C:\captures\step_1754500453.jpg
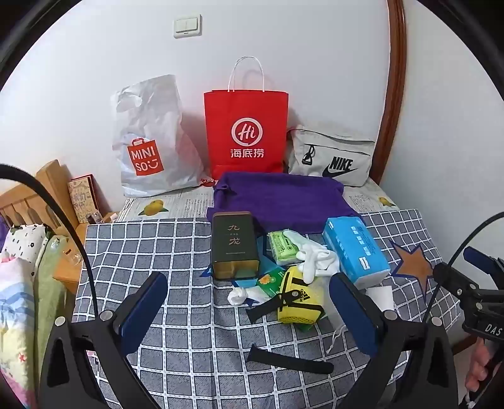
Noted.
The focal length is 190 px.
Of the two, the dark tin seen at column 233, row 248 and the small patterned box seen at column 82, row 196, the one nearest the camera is the dark tin.
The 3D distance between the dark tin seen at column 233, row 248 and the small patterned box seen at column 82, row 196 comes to 782 millimeters.
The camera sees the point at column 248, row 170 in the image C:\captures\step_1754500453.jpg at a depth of 578 millimeters.
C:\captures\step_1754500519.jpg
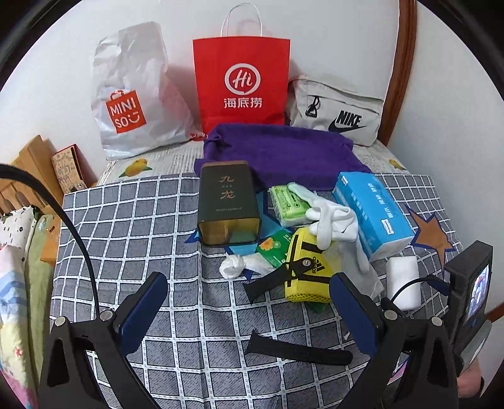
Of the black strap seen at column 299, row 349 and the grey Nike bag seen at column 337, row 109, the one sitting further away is the grey Nike bag.
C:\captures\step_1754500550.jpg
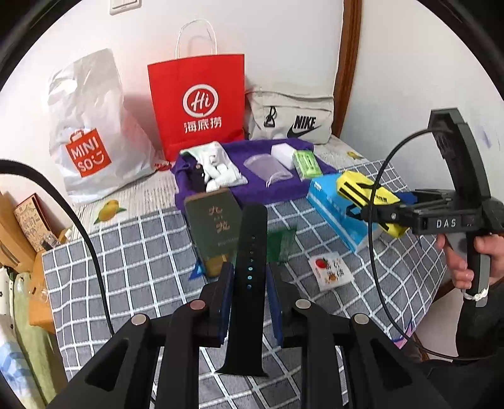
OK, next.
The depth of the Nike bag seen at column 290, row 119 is 499 millimeters.
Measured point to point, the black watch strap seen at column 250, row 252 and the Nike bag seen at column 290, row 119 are 497 millimeters apart.
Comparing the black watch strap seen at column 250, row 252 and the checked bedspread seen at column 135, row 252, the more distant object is the checked bedspread.
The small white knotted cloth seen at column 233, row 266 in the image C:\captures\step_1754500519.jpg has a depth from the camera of 229 millimeters.
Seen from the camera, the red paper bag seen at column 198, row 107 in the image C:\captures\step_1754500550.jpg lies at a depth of 397 millimeters.
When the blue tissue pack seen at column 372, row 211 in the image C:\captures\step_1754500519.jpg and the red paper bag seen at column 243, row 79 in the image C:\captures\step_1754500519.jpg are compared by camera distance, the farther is the red paper bag.
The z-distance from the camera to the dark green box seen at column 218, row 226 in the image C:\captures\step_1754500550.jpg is 260 millimeters.
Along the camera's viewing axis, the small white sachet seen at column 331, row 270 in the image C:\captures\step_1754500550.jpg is 281 millimeters out.
